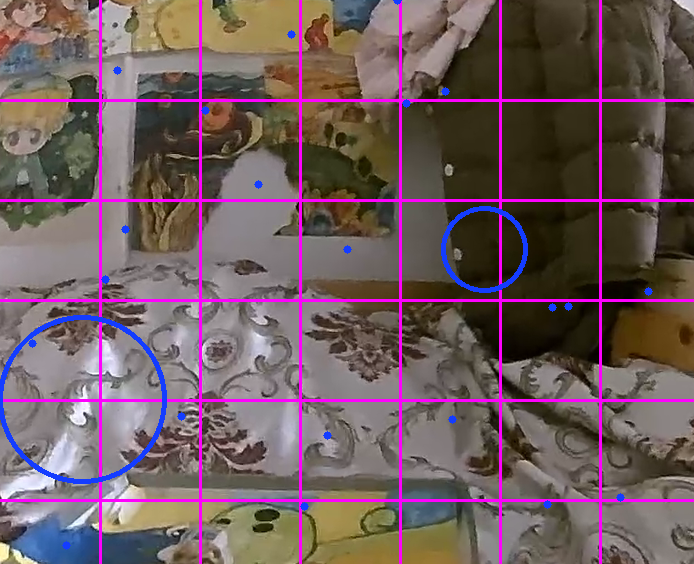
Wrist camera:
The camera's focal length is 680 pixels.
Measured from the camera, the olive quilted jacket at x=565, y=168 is 35in away.
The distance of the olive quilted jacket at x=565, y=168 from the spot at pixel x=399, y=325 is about 15in.
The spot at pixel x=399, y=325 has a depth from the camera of 43in.
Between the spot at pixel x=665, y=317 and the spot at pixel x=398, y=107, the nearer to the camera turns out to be the spot at pixel x=665, y=317.
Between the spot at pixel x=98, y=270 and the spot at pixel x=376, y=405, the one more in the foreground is the spot at pixel x=376, y=405.
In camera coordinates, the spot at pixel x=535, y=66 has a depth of 37in.
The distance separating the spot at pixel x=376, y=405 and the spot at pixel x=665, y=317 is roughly 15in.
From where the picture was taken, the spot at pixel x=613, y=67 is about 34in away.
